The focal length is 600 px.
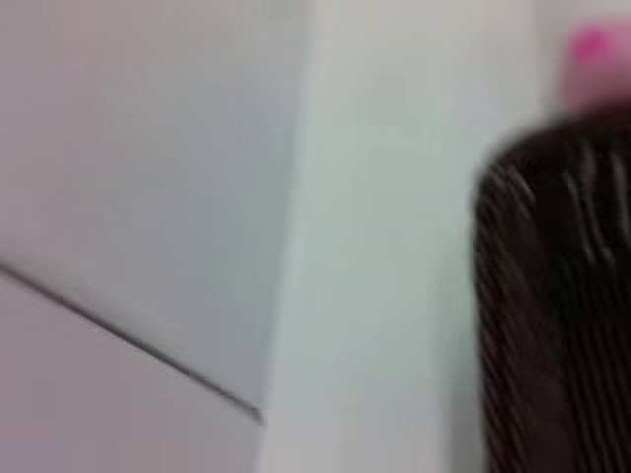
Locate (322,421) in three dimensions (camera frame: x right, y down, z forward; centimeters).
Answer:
(0.9, 11.8, 39.1)

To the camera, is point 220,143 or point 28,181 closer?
point 28,181

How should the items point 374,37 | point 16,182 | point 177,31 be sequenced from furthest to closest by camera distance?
point 374,37 → point 177,31 → point 16,182

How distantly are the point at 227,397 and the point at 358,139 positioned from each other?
23.0 cm

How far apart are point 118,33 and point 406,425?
27.6 cm

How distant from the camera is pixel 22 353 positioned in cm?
23.6

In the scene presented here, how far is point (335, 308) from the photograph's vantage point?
1.392 ft

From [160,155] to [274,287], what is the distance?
0.148m

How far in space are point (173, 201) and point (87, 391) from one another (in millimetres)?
114

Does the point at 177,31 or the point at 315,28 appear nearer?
the point at 177,31

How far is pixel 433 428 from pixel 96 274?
218mm

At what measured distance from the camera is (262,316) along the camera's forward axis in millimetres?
418

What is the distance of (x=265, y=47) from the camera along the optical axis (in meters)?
0.464

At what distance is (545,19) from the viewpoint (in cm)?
47.2

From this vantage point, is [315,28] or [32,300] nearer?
[32,300]

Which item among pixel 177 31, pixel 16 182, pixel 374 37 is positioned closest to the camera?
pixel 16 182

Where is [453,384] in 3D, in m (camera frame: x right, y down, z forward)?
(0.089, 0.090, 0.373)

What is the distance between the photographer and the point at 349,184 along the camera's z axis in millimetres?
467

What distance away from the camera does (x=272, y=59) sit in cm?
47.5

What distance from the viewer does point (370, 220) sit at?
445mm

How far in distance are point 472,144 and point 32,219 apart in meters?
0.312

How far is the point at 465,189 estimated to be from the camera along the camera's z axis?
0.430 meters

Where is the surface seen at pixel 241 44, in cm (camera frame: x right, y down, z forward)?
(-4.8, -13.7, 42.6)
